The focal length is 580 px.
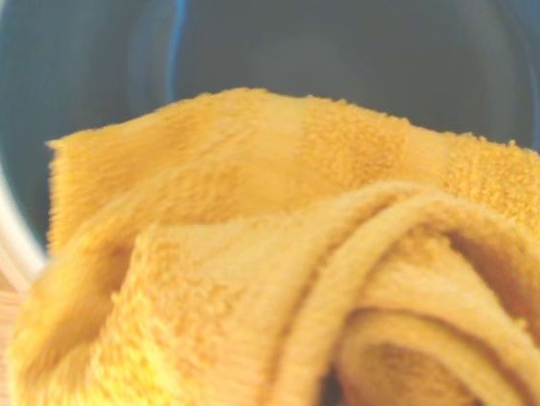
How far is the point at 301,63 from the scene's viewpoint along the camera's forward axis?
22.1 centimetres

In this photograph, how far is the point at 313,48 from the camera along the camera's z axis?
8.75 inches

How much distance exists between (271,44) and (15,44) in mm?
91

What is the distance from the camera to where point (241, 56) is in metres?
0.219

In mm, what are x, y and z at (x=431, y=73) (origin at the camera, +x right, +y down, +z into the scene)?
(61, -49, 222)

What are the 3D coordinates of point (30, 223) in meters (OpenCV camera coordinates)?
(-0.082, 0.007, 0.202)

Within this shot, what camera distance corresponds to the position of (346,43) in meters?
0.223

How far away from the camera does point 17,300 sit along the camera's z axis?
0.654 ft

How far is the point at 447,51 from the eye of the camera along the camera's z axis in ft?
0.729

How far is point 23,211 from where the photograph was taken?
20.2 cm

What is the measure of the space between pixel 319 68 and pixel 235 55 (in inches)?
1.26

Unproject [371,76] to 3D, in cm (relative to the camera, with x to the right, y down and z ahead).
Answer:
(3.8, -4.8, 22.2)

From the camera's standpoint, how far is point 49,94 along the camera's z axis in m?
0.209

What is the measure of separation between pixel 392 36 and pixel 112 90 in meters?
0.106

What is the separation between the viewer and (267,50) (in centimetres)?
22.1
